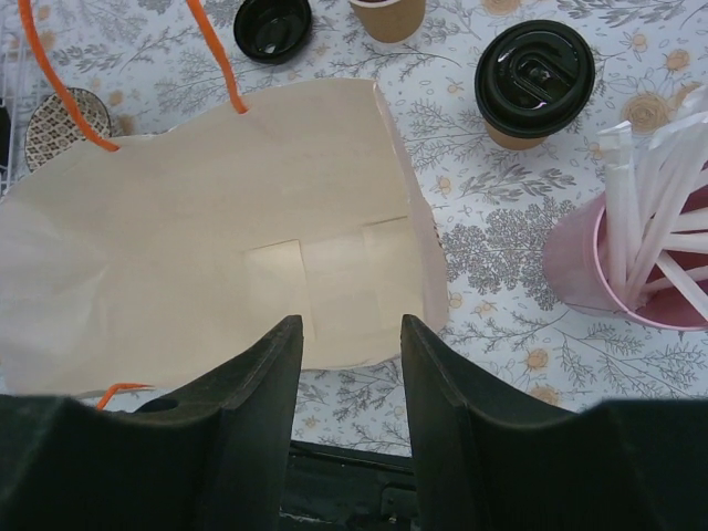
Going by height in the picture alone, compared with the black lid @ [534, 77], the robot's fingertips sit lower.
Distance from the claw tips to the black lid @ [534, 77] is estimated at 27.8 cm.
